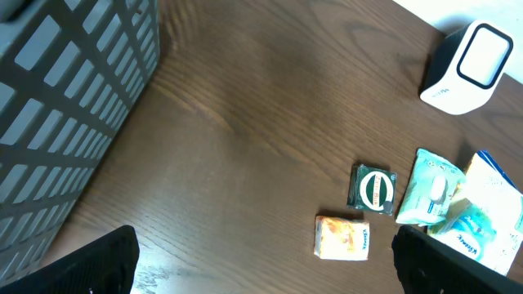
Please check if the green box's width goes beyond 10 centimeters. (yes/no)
no
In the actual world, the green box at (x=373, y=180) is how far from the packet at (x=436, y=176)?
10 centimeters
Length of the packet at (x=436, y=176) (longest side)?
11 centimeters
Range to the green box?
38 centimeters
